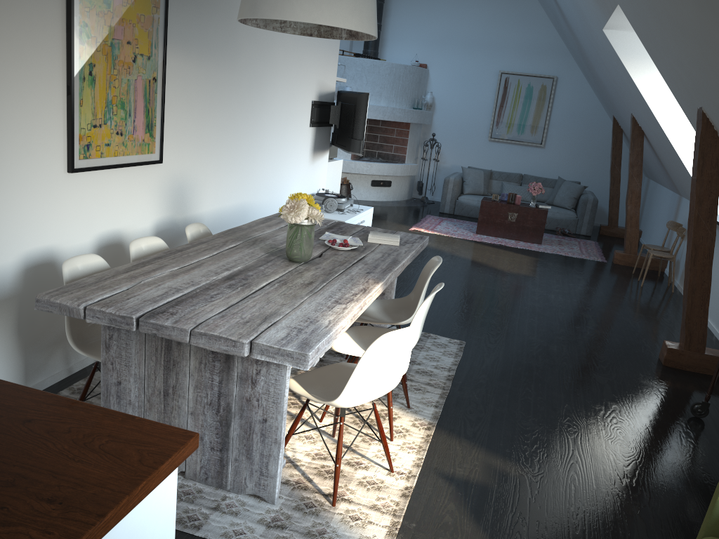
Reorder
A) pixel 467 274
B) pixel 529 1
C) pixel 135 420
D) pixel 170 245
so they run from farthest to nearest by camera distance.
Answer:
1. pixel 529 1
2. pixel 467 274
3. pixel 170 245
4. pixel 135 420

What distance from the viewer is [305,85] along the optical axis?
19.7 feet

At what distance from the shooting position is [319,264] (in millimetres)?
3321

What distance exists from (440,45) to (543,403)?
863 cm

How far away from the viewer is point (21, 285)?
3.01 metres

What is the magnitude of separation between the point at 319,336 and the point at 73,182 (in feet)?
5.76

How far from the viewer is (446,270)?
21.9 ft

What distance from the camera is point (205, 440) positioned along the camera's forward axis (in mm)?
2593

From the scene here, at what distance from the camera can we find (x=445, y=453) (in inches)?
122

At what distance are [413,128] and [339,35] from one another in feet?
25.5

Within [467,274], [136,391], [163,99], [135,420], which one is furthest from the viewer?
[467,274]

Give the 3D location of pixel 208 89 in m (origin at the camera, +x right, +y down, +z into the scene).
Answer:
(-1.05, -1.25, 4.33)

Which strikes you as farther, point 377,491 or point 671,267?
point 671,267

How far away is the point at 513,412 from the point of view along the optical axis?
363cm

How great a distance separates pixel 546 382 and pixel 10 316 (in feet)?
10.4

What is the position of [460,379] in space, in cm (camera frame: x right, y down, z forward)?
(65, 71, 400)

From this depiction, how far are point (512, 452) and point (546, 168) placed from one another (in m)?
8.57

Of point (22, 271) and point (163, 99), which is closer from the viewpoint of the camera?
point (22, 271)

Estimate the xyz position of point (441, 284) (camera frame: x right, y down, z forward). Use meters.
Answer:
(0.41, 0.08, 3.15)

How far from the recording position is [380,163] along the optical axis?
34.8ft

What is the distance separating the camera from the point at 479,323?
5117 millimetres

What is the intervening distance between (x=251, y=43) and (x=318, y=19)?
2244mm
